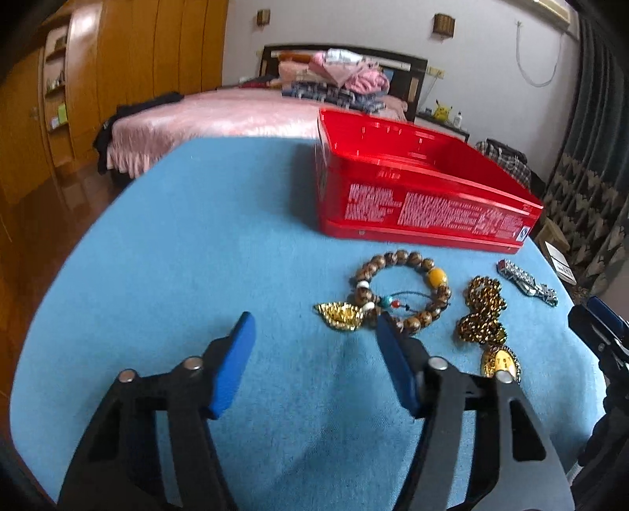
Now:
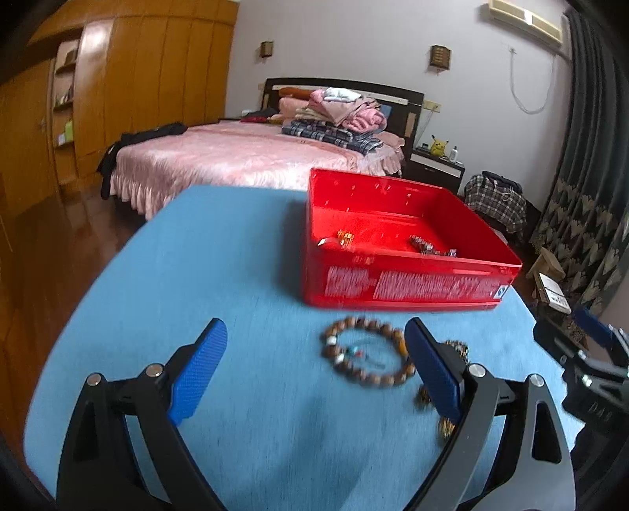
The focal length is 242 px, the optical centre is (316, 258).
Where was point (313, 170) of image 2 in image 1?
[322, 113]
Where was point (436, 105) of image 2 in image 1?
[440, 72]
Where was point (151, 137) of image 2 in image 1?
[148, 107]
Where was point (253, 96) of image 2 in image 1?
[250, 64]
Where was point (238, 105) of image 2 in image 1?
[235, 73]
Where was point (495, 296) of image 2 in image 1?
[518, 238]
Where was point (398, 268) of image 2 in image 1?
[424, 189]
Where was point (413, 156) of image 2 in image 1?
[416, 120]
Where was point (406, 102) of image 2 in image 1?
[408, 68]
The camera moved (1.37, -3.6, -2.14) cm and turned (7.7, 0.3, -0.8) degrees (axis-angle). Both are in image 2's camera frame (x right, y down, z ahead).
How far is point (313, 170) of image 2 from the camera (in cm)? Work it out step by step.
Match in image 1: (322, 113)
Lens distortion: too large to triangulate
Depth ≈ 34.8 cm
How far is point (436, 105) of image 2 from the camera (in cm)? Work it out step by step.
Match in image 1: (440, 72)
Lens distortion: too large to triangulate
Depth ≈ 173.7 cm
